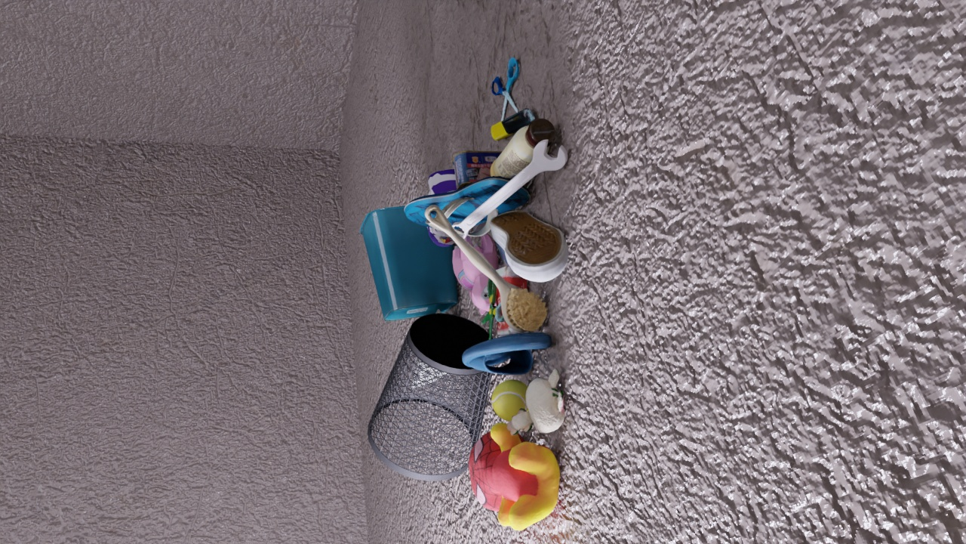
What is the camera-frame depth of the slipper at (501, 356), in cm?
107.4
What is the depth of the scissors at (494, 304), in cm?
113.8
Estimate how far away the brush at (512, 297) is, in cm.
107.4
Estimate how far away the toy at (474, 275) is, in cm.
125.4
